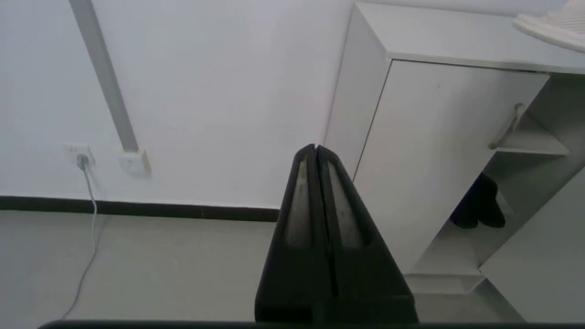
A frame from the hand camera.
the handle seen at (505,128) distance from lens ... 45.2 centimetres
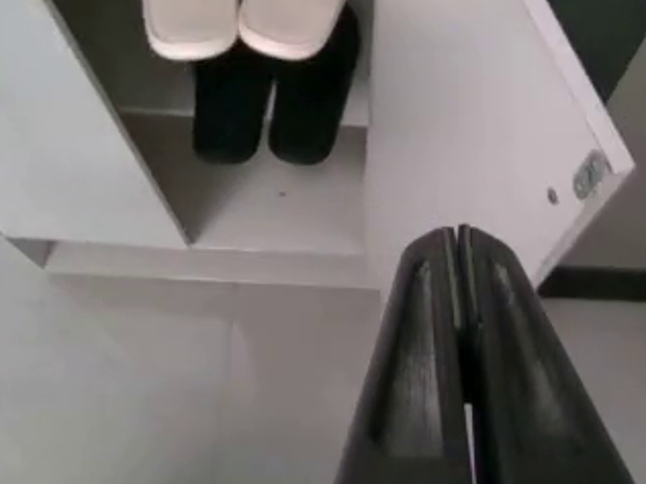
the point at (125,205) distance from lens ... 93.0 centimetres
